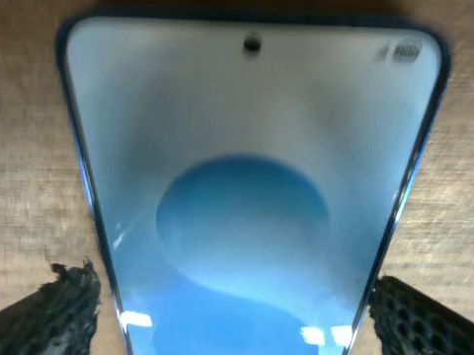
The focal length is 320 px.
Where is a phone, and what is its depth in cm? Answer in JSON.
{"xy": [253, 116], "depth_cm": 7.2}
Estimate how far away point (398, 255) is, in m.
0.098
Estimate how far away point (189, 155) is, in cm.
7.6
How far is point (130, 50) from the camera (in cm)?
6.6
